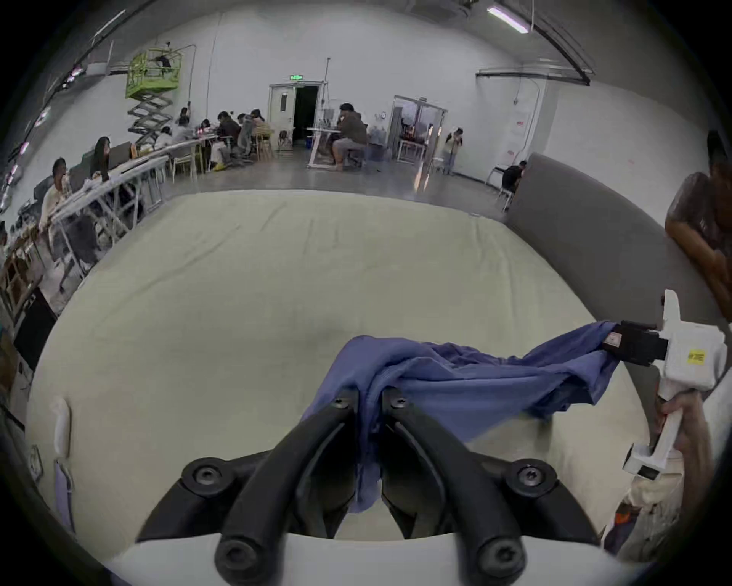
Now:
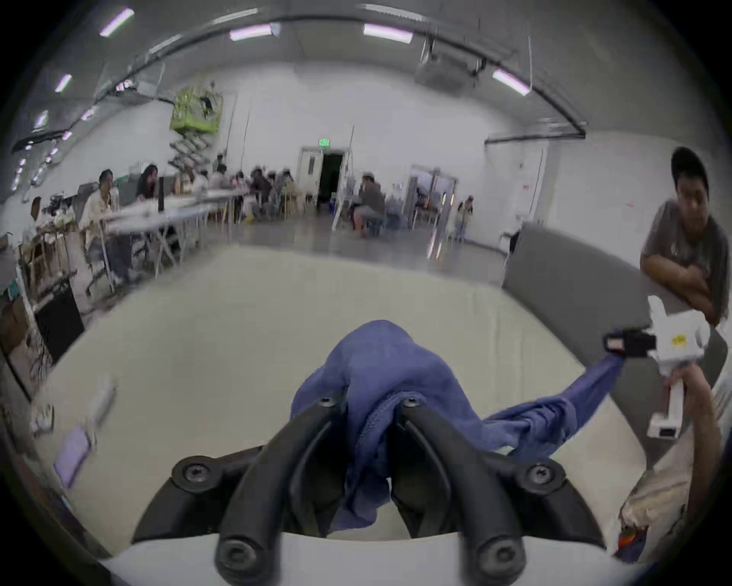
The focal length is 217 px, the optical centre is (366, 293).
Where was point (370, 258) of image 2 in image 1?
[353, 191]
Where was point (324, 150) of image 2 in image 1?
[297, 84]
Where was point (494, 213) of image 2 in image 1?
[485, 146]
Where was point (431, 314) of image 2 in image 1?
[431, 253]
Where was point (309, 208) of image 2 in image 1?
[284, 145]
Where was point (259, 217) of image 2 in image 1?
[230, 162]
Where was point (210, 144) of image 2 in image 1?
[171, 100]
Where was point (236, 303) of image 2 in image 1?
[186, 264]
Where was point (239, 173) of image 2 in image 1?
[204, 121]
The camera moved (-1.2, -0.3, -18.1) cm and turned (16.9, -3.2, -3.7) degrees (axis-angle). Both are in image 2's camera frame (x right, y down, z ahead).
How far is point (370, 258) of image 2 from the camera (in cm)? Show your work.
Same point in image 1: (353, 191)
Lens distortion: too large to triangulate
Estimated depth: about 323.2 cm
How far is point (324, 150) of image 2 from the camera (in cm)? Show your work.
Same point in image 1: (297, 84)
Lens distortion: too large to triangulate
Estimated depth: about 559.1 cm
